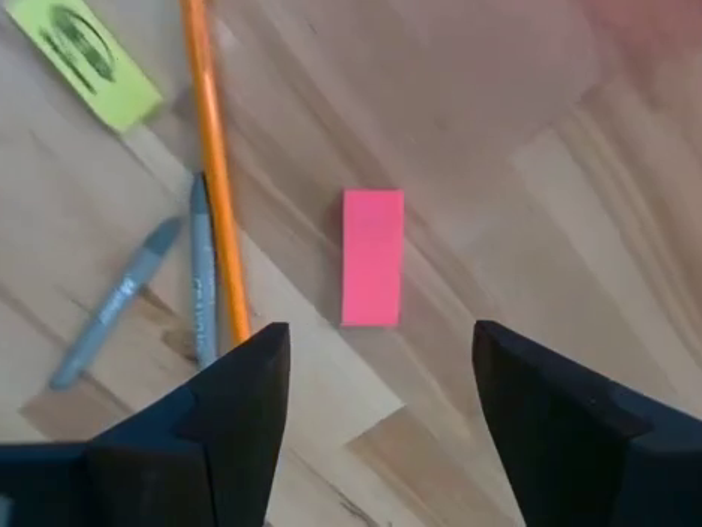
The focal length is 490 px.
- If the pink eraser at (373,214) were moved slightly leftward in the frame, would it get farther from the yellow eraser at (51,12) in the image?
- No.
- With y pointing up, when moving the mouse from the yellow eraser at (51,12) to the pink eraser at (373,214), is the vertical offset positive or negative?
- Negative.
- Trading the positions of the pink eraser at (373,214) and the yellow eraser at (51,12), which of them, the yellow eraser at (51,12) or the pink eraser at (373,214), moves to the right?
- The yellow eraser.
